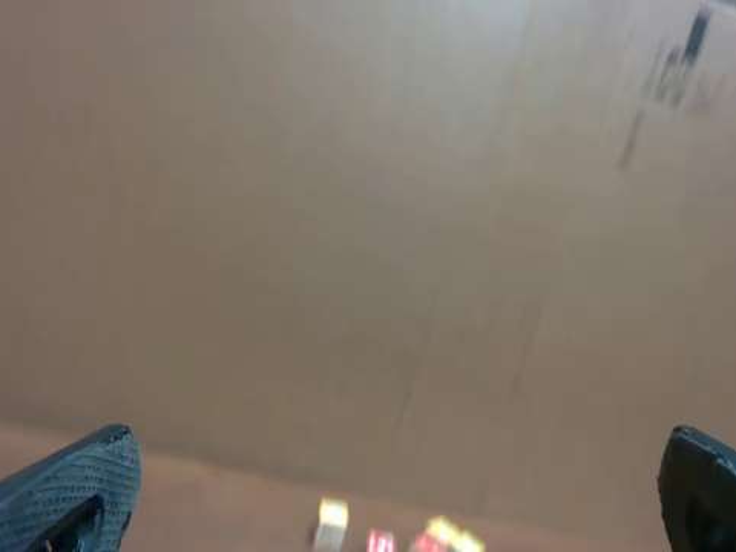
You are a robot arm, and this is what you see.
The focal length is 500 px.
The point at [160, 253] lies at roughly 0.601 meters from the camera.
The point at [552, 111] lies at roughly 0.629 meters from the camera.
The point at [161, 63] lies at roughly 0.573 meters from the camera.
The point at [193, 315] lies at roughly 0.613 meters from the camera.
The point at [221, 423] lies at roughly 0.631 meters from the camera.
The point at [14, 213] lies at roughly 0.578 meters from the camera.
